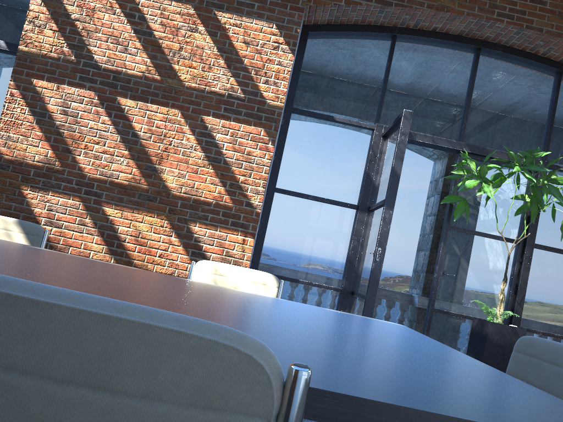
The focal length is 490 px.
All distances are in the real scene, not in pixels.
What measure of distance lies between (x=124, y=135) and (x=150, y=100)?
1.27ft

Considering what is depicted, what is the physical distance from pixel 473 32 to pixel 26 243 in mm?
4385

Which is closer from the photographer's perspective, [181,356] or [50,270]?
[181,356]

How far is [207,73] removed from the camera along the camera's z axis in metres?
4.38

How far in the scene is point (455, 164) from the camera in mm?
4904

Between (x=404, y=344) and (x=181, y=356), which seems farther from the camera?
(x=404, y=344)

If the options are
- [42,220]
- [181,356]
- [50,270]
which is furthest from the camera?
[42,220]

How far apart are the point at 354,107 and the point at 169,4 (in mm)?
1986

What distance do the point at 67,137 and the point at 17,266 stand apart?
123 inches

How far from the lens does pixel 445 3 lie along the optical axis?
14.8 feet

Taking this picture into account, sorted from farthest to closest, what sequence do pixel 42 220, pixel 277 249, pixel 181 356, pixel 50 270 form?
1. pixel 277 249
2. pixel 42 220
3. pixel 50 270
4. pixel 181 356

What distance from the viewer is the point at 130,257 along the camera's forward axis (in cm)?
426

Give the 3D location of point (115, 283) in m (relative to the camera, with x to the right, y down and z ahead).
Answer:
(-0.56, 0.18, 1.64)

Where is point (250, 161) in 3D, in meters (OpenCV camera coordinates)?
(-0.28, -0.61, 4.35)

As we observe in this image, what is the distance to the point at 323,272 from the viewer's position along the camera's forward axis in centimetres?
478

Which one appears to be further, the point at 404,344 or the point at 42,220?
the point at 42,220

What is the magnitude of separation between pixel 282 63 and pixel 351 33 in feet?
3.16

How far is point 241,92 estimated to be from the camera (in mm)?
4383

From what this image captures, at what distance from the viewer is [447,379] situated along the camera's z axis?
112cm

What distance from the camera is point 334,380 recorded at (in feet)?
2.80

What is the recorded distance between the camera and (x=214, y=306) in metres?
1.57

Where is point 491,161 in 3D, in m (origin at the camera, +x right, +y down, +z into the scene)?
(2.10, -0.69, 4.86)

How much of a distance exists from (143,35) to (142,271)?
111 inches
